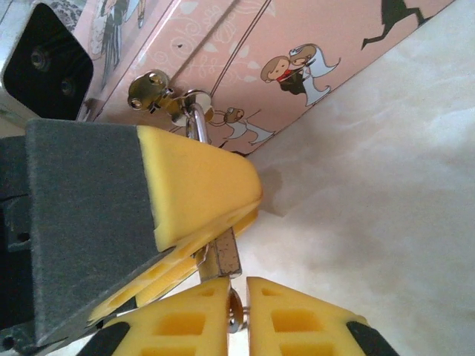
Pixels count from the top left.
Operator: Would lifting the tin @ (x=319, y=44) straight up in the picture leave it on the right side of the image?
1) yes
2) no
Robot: 1) yes
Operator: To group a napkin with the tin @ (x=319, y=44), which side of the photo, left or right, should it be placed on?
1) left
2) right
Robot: 2) right
